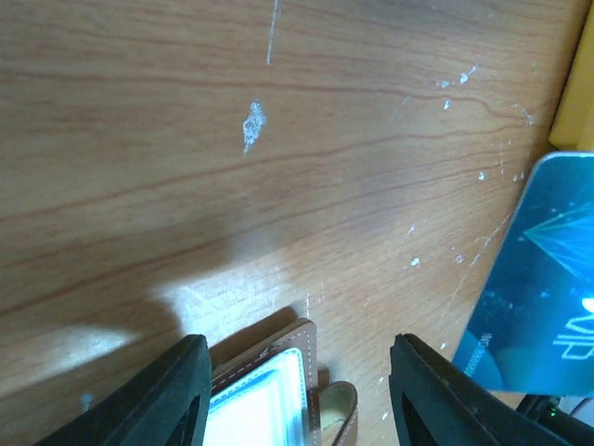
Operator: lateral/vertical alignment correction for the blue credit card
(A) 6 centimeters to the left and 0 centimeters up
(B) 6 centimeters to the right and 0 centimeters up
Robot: (B) 6 centimeters to the right and 0 centimeters up
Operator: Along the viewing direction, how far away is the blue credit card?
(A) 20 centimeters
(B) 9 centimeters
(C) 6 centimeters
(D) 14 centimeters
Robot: (B) 9 centimeters
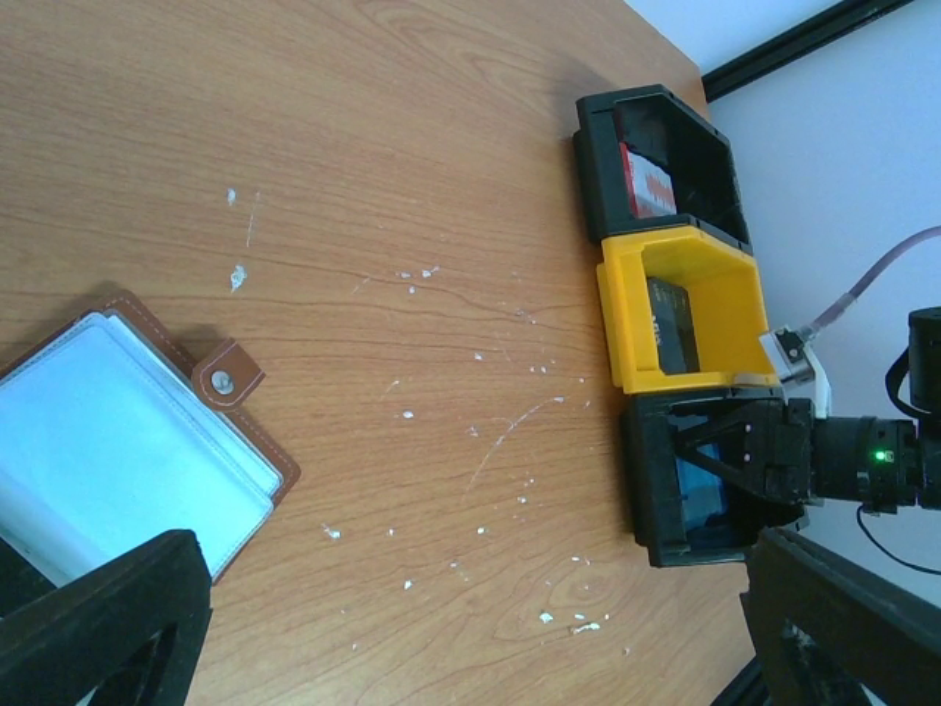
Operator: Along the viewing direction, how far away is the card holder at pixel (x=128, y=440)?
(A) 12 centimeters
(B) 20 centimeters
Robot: (B) 20 centimeters
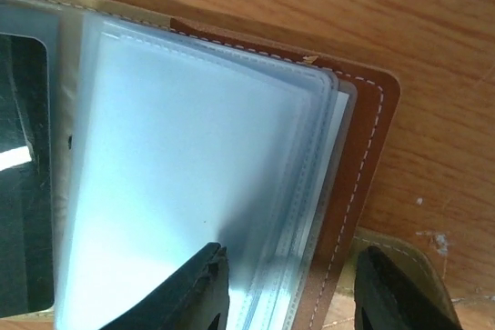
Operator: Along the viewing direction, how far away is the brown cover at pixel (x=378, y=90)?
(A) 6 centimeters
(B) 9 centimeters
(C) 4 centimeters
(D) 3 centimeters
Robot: (B) 9 centimeters
